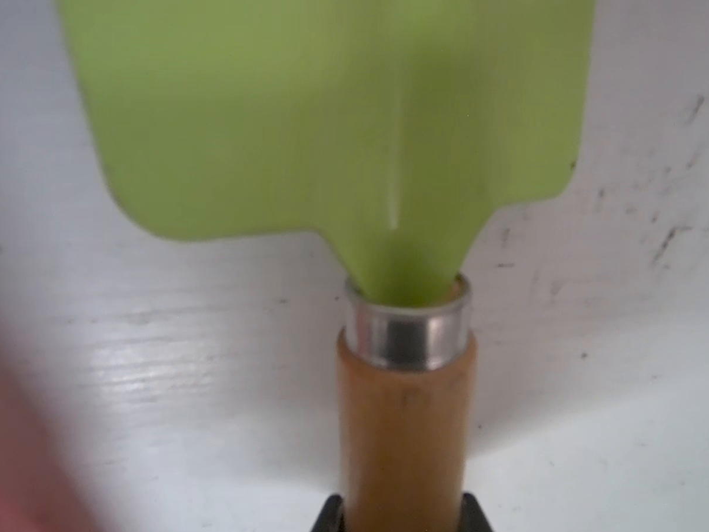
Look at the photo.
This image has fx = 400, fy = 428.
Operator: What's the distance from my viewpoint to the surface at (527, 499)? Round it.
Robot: 0.11 metres or so.
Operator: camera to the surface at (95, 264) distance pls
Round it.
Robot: Somewhere near 0.07 metres.
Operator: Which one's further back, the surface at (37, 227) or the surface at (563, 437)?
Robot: The surface at (563, 437) lies farther out.
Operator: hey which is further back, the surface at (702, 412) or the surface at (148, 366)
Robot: The surface at (702, 412) is the more distant one.
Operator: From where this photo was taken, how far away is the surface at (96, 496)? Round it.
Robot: The depth is 0.09 metres.
